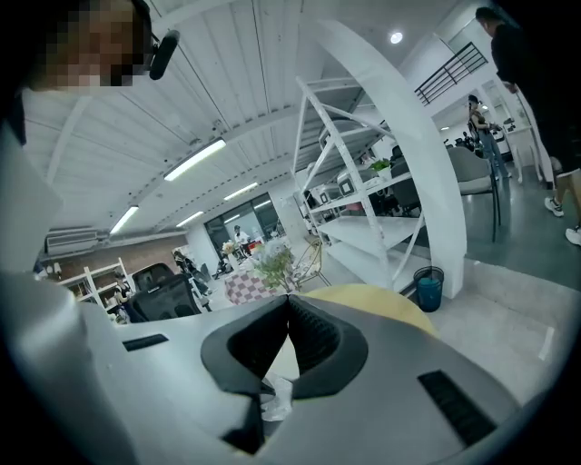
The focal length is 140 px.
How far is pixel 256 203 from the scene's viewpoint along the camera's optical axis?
15.886ft

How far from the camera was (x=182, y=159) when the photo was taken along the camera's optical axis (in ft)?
6.629

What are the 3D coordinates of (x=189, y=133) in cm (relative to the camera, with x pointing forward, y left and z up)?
(158.5, 156.2, 146.9)

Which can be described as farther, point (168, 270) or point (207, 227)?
point (207, 227)

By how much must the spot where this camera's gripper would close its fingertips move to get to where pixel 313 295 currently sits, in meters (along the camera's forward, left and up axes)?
(0.451, -0.107, -0.236)

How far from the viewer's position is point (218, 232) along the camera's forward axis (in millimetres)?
4553

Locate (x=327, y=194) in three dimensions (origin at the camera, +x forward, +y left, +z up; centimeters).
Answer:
(173.3, -48.0, 44.7)

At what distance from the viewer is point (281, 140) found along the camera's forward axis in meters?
3.049

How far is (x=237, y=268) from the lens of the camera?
1429 millimetres

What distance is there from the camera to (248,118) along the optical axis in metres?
1.923

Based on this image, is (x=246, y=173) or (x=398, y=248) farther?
(x=246, y=173)

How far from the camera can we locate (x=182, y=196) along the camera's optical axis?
129.39 inches

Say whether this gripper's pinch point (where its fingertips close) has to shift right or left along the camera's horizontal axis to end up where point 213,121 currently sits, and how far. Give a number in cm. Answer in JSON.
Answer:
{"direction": "left", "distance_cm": 117.4}

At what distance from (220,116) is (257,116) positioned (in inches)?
25.83

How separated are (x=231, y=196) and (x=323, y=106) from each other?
404.9 cm

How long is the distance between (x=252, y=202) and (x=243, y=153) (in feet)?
6.891

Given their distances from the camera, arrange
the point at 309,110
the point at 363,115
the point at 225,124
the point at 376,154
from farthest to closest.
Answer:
the point at 376,154
the point at 363,115
the point at 225,124
the point at 309,110

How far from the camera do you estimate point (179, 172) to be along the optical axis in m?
1.797

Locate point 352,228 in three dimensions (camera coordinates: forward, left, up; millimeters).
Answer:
(1714, -816, 8)

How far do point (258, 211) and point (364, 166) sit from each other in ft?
13.608

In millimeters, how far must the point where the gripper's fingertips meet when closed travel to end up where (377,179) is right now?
1066

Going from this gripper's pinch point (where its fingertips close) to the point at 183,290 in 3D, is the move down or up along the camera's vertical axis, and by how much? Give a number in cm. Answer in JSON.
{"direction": "down", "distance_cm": 43.7}

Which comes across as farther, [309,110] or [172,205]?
[172,205]

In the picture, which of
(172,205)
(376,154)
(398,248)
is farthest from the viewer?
(376,154)

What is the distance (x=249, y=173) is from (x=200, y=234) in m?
2.836

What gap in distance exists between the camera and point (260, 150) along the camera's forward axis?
311.0cm

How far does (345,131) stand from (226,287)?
6.073ft
